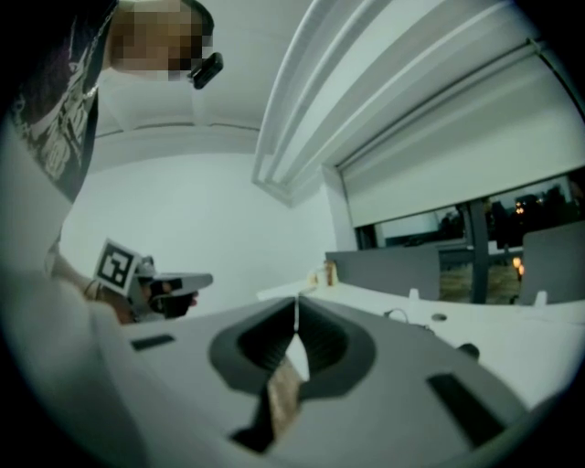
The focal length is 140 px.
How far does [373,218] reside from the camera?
99.2 centimetres

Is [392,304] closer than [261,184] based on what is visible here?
Yes

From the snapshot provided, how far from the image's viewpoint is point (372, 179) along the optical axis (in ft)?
3.118

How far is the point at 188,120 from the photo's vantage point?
5.118ft

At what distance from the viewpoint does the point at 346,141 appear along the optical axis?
0.887m

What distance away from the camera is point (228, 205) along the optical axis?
1.551 metres

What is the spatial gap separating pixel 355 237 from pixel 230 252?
1.315m

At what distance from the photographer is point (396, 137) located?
27.54 inches

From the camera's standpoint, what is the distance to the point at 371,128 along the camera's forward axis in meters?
0.742

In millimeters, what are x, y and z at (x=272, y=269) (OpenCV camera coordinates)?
(-275, 464, 1611)

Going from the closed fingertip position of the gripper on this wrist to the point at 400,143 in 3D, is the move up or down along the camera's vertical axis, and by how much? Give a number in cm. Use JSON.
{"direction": "up", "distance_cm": 63.1}

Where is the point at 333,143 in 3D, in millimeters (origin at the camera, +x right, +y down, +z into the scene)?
(309, -724, 1004)

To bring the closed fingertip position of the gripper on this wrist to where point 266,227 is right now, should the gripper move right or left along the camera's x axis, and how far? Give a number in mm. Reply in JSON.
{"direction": "left", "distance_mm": 359}

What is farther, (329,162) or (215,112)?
(215,112)

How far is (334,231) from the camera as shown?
1133mm

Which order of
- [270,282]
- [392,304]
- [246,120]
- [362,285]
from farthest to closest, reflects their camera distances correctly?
[246,120], [270,282], [362,285], [392,304]

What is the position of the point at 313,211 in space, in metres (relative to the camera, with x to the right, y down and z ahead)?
(0.181, -0.200, 1.417)

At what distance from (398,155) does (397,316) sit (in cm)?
93.4

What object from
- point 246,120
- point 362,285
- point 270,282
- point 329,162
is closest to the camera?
point 362,285

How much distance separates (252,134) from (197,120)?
3.118ft

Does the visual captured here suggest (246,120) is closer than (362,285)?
No

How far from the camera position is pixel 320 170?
120.9cm

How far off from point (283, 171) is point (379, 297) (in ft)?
5.524

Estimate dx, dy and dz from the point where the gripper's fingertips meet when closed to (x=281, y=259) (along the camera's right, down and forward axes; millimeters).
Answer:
(-174, 300, 1574)

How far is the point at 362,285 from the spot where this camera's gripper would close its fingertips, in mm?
859

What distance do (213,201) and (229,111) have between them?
1.671 metres

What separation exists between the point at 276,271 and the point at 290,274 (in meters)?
0.183
